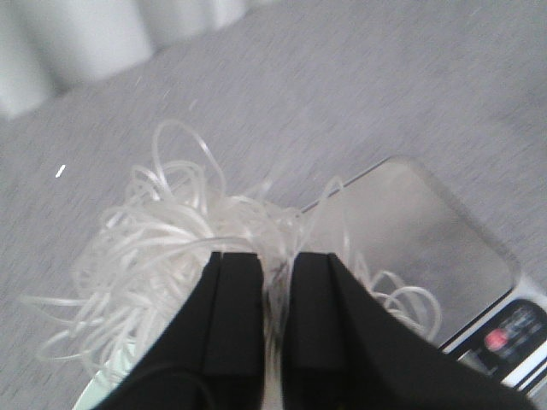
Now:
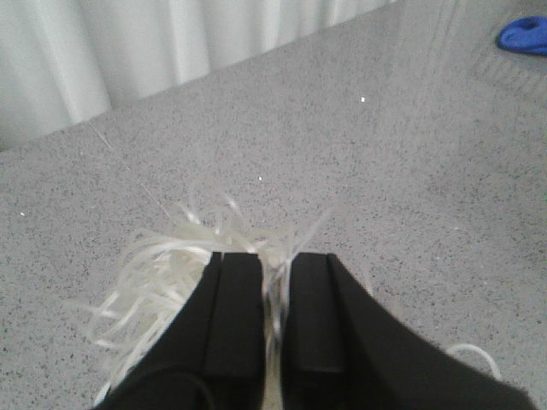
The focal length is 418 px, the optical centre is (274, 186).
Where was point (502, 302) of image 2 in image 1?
out of view
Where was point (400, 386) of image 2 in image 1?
on the gripper
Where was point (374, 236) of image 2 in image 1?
[474, 141]
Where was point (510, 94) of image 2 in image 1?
out of view
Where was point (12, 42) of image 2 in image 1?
out of view
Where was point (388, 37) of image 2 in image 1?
out of view
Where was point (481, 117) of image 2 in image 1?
out of view
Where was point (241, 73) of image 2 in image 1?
out of view
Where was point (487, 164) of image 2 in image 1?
out of view
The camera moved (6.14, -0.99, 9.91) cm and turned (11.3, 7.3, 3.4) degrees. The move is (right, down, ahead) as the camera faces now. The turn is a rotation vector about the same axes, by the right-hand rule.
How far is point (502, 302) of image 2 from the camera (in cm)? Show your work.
In image 1: out of view, so can't triangulate
Depth ≈ 31.1 cm
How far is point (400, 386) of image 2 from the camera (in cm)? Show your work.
In image 1: it moves with the camera, so can't triangulate
Depth ≈ 6.2 cm
